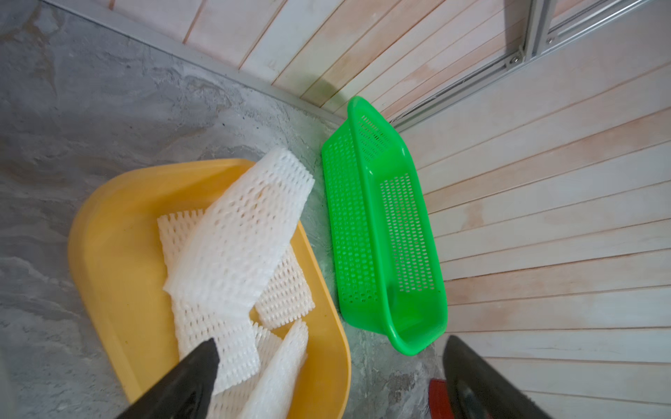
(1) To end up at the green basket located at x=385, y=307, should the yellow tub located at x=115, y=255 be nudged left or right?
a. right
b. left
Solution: a
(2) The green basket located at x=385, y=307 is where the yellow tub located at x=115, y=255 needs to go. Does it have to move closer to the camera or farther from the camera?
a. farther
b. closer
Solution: a
